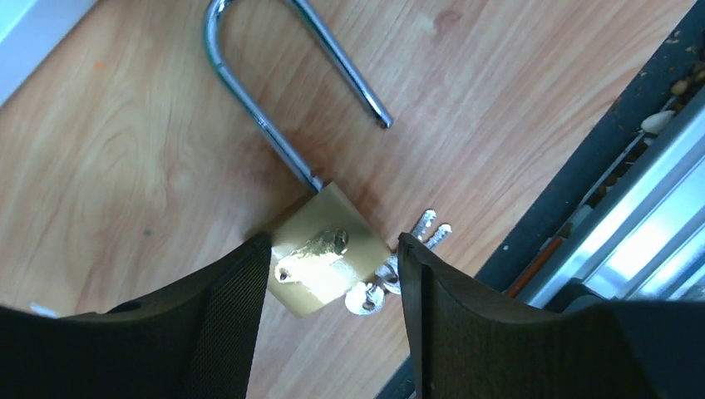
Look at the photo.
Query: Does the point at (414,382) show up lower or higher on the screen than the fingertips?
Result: Lower
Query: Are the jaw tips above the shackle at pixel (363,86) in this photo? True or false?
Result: False
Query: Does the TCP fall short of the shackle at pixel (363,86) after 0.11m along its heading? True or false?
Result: False
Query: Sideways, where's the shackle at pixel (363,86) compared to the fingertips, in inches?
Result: 0.5in to the right
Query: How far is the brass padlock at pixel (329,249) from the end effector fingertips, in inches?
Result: 0.3in
